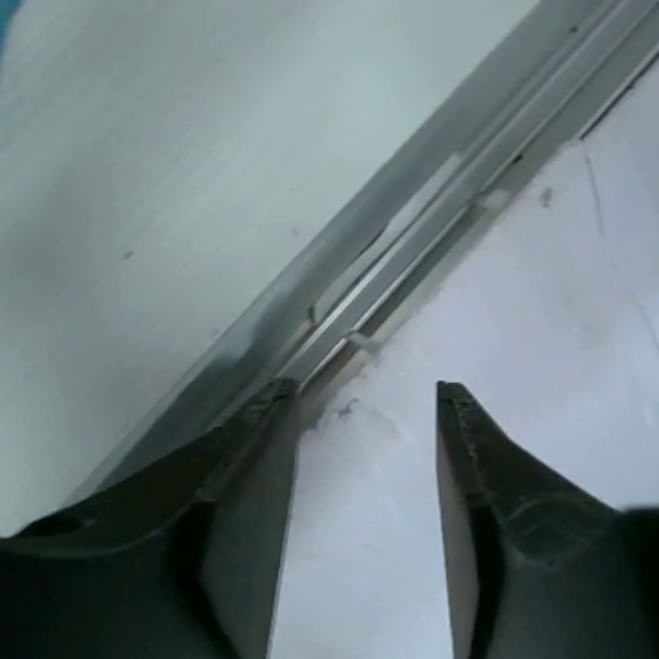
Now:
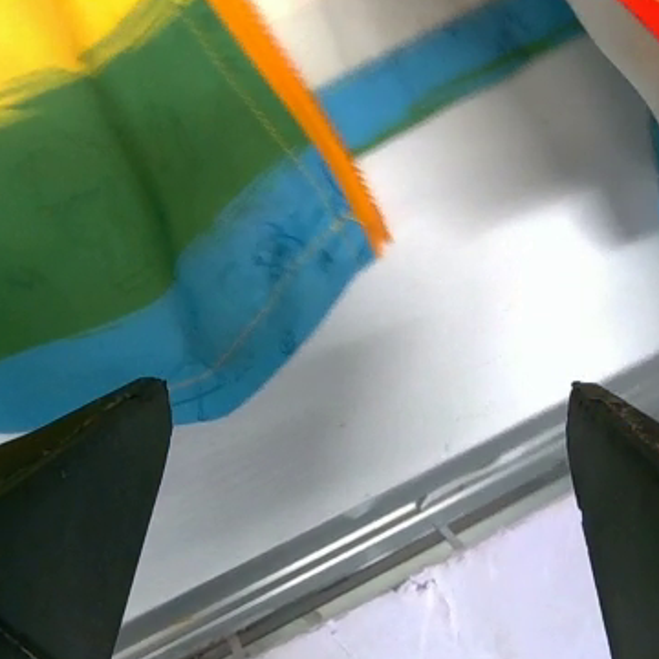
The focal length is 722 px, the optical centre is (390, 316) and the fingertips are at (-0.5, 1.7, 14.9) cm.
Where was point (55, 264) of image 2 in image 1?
out of view
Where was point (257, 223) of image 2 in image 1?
out of view
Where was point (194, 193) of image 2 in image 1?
out of view
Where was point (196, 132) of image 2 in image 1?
out of view
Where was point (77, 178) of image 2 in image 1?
out of view
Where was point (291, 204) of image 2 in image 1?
out of view
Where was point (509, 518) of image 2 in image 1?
[420, 297]
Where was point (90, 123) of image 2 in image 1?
out of view
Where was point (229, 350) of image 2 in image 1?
out of view
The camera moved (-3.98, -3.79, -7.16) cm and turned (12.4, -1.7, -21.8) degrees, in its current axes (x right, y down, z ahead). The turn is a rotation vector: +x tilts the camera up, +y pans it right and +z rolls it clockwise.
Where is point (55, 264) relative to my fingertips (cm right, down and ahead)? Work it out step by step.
Same point in image 1: out of view, so can't triangulate
Depth by eye ≈ 15.9 cm
Right of the camera = (x - centre x) × depth / focal length = (55 - 390) × 15.9 / 722 = -7.4 cm
Down from the camera = (y - centre y) × depth / focal length = (264 - 316) × 15.9 / 722 = -1.1 cm
Offset = (right, down, depth) - fingertips = (-7.4, -1.1, 15.9) - (-0.5, 1.7, 14.9) = (-6.9, -2.8, 1.0) cm
Between the fingers? no
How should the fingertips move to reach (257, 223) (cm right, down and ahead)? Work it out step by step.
Same point in image 1: out of view, so can't triangulate
Depth by eye ≈ 19.9 cm
Right of the camera = (x - centre x) × depth / focal length = (257 - 390) × 19.9 / 722 = -3.7 cm
Down from the camera = (y - centre y) × depth / focal length = (223 - 316) × 19.9 / 722 = -2.6 cm
Offset = (right, down, depth) - fingertips = (-3.7, -2.6, 19.9) - (-0.5, 1.7, 14.9) = (-3.2, -4.3, 5.0) cm
Between the fingers? no
